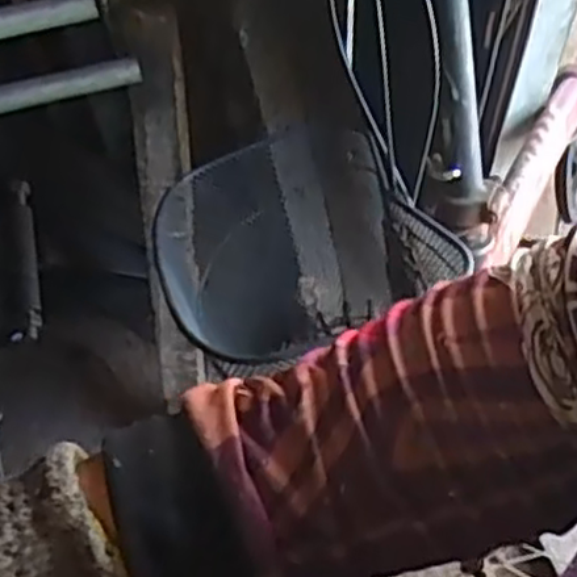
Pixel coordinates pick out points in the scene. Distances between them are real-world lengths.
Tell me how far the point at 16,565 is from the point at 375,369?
0.455ft

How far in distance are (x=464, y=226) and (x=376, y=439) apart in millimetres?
518

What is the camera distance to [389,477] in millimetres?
335

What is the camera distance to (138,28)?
0.99 metres

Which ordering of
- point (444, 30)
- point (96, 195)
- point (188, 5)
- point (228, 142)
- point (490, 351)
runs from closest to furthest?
point (490, 351), point (444, 30), point (188, 5), point (228, 142), point (96, 195)

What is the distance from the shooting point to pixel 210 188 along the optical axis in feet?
3.64

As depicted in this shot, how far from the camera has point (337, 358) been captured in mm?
350

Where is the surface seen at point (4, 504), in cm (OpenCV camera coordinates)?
(-9.7, 7.3, 33.0)

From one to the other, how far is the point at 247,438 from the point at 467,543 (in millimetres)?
93

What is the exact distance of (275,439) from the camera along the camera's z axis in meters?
0.34

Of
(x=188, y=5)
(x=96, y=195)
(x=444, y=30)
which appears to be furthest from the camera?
(x=96, y=195)

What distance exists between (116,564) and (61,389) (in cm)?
107.9

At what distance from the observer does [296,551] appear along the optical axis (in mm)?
344

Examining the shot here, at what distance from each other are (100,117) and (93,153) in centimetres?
6.1

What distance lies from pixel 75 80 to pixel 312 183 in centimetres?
34.2

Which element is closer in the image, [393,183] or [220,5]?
[393,183]

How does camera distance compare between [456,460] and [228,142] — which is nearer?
[456,460]

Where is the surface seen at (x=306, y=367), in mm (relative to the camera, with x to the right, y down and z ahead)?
(7, 30, 351)

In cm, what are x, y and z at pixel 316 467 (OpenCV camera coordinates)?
(1.0, 6.3, 33.3)

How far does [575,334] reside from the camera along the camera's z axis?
1.055 feet

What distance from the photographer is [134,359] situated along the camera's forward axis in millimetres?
1399

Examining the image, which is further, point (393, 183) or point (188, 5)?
point (188, 5)

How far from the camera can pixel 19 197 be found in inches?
41.30
